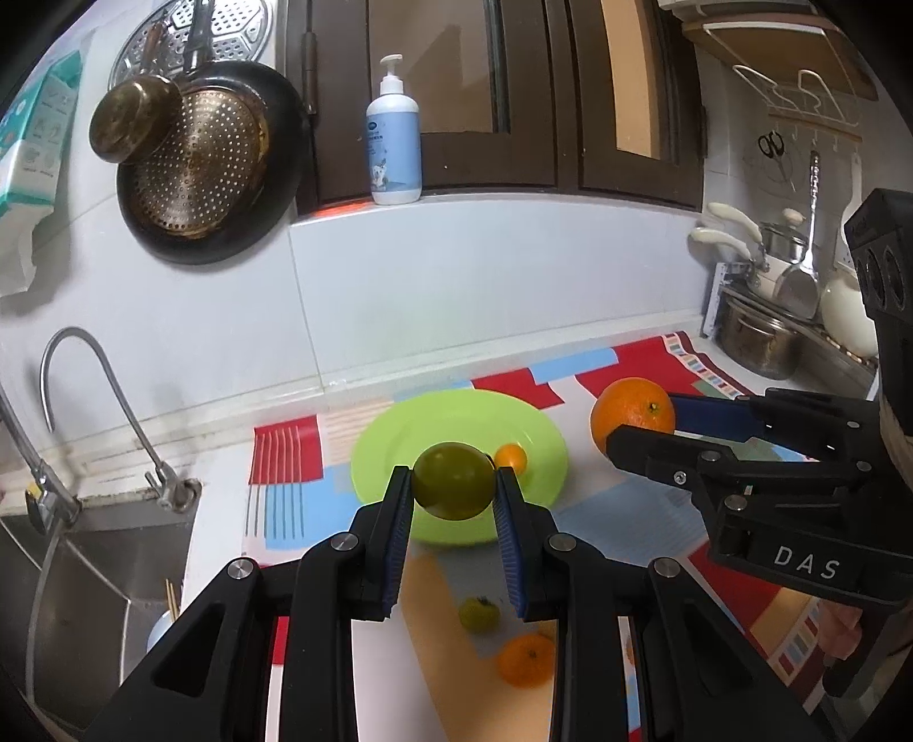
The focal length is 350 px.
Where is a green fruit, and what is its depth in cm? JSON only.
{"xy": [451, 478], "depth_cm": 10.8}
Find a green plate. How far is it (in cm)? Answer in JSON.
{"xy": [480, 418], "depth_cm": 40.2}
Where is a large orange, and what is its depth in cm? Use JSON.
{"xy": [632, 400], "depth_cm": 13.3}
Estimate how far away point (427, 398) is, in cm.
42.6
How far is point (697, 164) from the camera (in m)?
0.473
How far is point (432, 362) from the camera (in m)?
0.451
